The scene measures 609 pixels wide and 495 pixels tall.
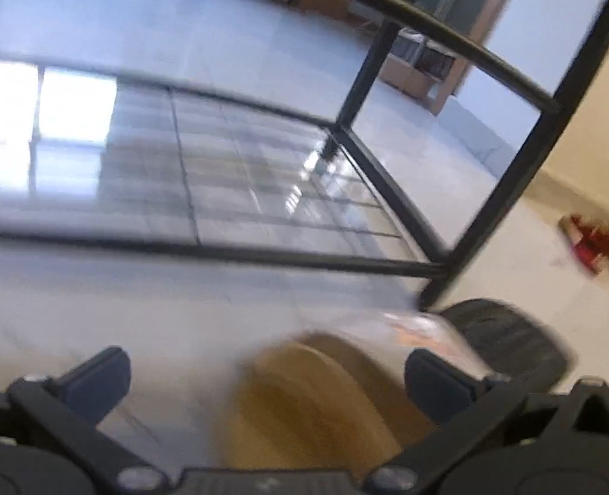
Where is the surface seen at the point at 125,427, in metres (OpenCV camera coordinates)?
(-0.105, 0.109, 0.226)

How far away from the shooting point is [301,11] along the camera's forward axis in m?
2.28

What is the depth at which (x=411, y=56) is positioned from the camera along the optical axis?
4.419 ft

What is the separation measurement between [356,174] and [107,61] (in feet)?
1.55

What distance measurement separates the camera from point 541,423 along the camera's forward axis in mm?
82

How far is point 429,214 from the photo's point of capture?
0.66 m

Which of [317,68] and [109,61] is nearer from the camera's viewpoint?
[109,61]

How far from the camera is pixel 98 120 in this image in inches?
18.50

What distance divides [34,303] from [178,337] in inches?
4.27

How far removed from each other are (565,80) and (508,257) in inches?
16.84

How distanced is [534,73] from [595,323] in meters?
0.67

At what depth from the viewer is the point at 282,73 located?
0.97m

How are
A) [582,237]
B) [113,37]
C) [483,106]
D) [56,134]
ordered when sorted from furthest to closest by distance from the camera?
1. [483,106]
2. [582,237]
3. [113,37]
4. [56,134]

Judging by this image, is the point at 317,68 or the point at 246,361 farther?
the point at 317,68

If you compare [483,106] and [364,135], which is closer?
[364,135]

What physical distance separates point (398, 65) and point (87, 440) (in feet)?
4.95

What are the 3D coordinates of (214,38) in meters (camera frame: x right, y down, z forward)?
(-0.228, -0.557, 1.028)

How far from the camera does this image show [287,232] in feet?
1.49

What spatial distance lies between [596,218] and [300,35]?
4.325 feet

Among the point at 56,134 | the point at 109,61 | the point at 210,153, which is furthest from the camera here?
the point at 109,61

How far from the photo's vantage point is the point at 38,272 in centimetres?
27.8

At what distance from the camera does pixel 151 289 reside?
0.32m

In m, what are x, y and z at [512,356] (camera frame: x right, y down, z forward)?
(0.157, 0.081, 0.288)
